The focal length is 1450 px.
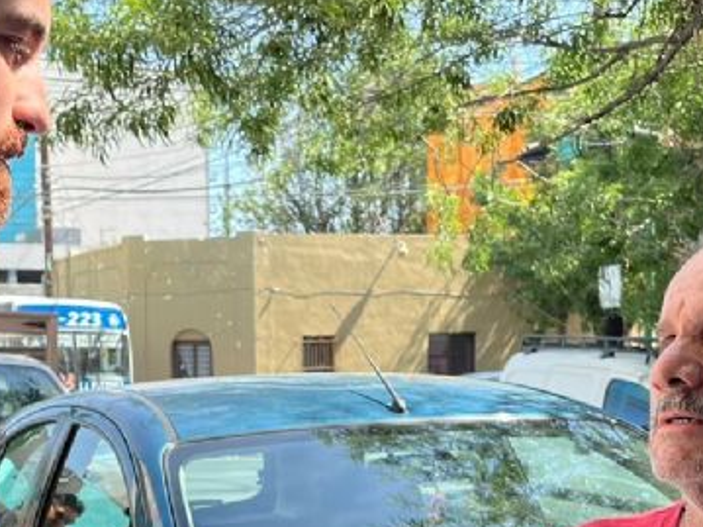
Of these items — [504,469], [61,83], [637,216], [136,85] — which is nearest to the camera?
[504,469]

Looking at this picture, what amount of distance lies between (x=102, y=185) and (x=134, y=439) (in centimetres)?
5768

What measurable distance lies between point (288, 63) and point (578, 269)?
49.6 ft

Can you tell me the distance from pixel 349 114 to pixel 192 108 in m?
1.13

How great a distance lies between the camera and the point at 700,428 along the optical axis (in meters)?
1.95

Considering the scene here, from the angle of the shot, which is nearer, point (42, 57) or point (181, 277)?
point (42, 57)

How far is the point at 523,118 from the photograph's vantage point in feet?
37.7

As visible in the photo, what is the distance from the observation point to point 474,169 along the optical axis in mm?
21946

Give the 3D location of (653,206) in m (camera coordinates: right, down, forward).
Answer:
(2.85, -0.54, 14.21)

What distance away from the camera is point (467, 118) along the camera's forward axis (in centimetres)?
1208

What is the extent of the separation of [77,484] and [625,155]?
36.7ft

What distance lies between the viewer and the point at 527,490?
347 cm

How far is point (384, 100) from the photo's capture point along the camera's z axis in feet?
33.3

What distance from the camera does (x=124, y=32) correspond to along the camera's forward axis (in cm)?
830

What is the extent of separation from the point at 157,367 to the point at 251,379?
30.0m

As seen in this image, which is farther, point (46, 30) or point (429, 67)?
point (429, 67)

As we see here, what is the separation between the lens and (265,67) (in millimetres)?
8639

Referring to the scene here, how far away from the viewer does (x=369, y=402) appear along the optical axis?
12.3ft

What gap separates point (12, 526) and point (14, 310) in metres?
17.8

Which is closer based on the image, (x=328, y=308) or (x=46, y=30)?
(x=46, y=30)

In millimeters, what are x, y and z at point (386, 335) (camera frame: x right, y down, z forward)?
(739, 1569, 31818)

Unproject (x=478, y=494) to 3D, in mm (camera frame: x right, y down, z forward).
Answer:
(288, 530, 3398)

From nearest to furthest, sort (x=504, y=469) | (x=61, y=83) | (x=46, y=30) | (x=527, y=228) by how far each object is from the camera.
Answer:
(x=46, y=30), (x=504, y=469), (x=61, y=83), (x=527, y=228)
